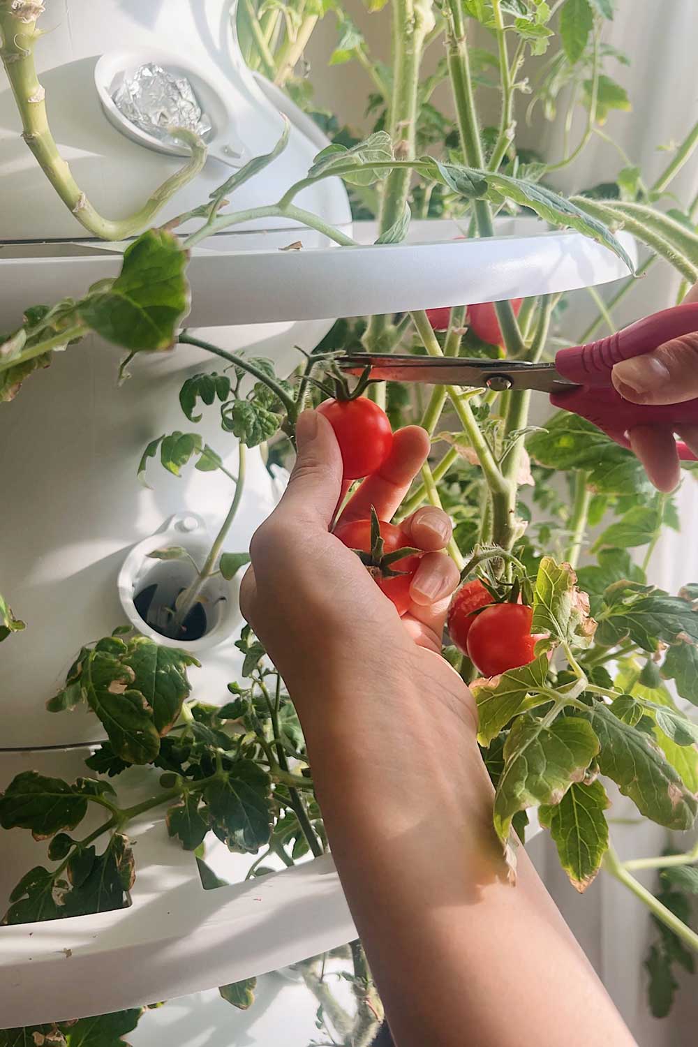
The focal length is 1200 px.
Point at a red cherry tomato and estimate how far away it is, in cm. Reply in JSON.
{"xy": [390, 546], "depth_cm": 49.1}
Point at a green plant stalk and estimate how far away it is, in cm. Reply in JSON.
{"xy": [213, 552], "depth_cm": 51.1}
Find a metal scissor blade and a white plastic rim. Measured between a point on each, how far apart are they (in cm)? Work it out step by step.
Metal scissor blade: at (457, 372), depth ≈ 49.4 cm
White plastic rim: at (162, 569), depth ≈ 53.2 cm
Difference in the image plane ≈ 15.2 cm
Depth difference = 53.2 - 49.4 = 3.8 cm
Straight-line distance = √(difference in the image plane² + depth difference²) = √(15.2² + 3.8²) = 15.7 cm
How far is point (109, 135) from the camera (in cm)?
45.5
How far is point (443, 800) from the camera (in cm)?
40.2
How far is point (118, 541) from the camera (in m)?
0.501
